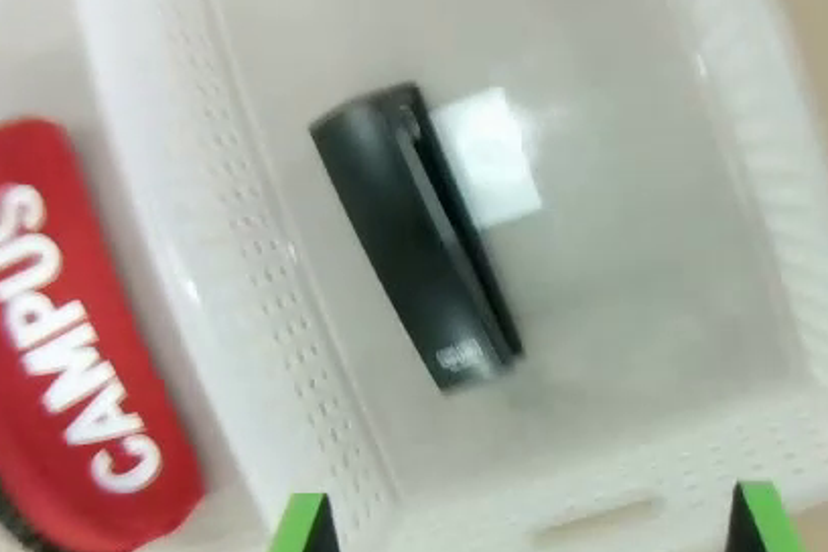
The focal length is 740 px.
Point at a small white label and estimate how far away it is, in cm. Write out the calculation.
Pixel: (492, 153)
Opposite edges: (471, 95), (517, 219)
Span in pixels = √((517 − 471)² + (219 − 95)²) = 132 px
Physical span ≈ 5.3 cm
Depth = focal length × physical span / span in pixels = 740 × 5.3 / 132 = 29.7 cm
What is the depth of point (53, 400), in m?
0.28
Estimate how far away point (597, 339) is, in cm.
29.8
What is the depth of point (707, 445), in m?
0.28
